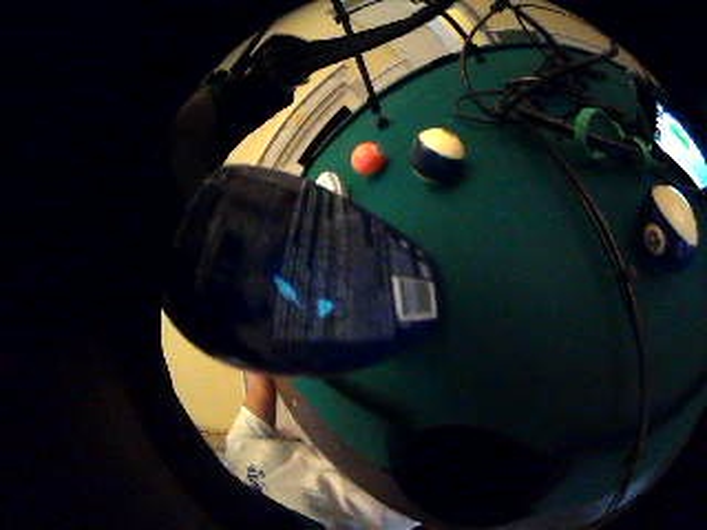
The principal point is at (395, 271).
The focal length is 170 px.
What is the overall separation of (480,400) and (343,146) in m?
0.85

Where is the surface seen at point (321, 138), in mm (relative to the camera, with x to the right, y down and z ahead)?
(-1034, -1857, 1784)

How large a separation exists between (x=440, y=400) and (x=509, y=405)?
0.06 m

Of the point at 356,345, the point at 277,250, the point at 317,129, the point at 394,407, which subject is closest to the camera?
the point at 277,250

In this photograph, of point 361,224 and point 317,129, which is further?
point 317,129

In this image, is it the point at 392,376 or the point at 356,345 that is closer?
the point at 356,345

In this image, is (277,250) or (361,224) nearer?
(277,250)

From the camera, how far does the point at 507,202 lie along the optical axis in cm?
12.0

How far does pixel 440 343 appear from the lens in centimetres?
13.0

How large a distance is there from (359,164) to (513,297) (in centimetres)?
28.1

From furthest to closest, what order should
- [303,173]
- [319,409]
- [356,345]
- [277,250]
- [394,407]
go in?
[303,173]
[319,409]
[394,407]
[356,345]
[277,250]

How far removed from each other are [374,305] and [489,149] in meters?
0.20

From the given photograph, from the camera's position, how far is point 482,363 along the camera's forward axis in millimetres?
103

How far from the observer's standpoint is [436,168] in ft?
0.46

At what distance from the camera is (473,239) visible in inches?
5.24

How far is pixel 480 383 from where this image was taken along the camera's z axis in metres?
0.10

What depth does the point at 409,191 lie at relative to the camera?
0.671 feet

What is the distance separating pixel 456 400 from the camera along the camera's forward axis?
10.5 centimetres

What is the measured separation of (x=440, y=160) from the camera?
13.3 centimetres

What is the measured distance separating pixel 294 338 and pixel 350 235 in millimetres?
55

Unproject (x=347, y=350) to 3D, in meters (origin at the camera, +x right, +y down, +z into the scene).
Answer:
(-0.021, 0.036, 0.069)

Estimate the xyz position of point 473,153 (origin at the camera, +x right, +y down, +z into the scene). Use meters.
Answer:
(0.090, -0.137, 0.156)

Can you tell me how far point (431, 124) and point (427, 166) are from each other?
17.8 centimetres
